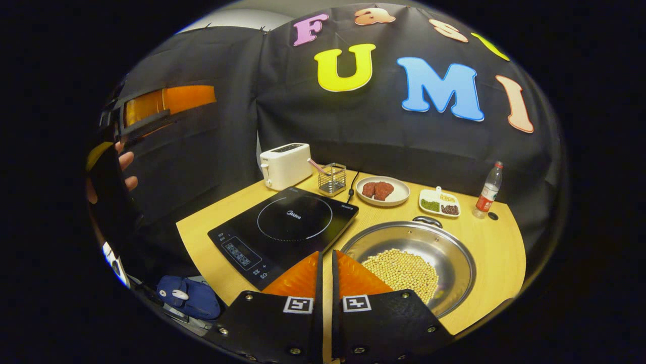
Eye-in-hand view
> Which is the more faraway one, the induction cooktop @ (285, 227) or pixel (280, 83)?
pixel (280, 83)
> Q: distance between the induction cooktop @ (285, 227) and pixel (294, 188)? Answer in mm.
219
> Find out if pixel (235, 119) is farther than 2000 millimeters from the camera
no
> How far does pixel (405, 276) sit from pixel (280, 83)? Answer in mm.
1044
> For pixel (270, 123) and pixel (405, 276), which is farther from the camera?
pixel (270, 123)
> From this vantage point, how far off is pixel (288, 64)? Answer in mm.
628
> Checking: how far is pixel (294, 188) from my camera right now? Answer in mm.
554
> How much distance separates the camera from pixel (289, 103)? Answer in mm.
755
